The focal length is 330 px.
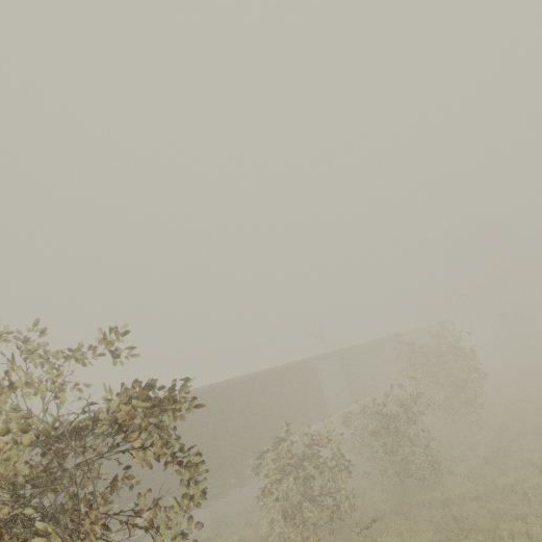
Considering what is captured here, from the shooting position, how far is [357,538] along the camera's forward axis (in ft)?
29.6

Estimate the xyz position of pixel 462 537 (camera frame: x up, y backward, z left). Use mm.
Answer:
(-6871, -8321, -4942)

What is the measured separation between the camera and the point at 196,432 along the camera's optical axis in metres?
15.3

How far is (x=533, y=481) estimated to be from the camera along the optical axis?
9486 millimetres

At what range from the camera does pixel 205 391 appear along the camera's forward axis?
1634cm

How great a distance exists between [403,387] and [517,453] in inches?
178

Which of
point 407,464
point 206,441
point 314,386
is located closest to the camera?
point 407,464

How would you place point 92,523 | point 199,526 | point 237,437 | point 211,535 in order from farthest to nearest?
1. point 237,437
2. point 211,535
3. point 199,526
4. point 92,523

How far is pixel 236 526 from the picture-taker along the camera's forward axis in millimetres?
13039

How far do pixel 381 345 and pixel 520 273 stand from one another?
113 feet

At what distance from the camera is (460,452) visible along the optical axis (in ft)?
43.3

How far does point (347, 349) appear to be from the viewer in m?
26.1

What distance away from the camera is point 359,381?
24875 mm

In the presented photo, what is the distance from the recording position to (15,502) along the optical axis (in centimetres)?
343

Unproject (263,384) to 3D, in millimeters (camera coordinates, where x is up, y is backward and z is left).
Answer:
(-6476, -18884, 359)

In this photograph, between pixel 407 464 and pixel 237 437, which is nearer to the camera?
pixel 407 464

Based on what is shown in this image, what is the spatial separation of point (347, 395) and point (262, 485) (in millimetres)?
13303

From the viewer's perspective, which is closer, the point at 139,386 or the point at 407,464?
the point at 139,386

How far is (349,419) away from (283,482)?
19.2ft

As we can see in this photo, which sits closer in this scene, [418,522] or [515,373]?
[418,522]

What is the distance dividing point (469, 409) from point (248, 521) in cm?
1131
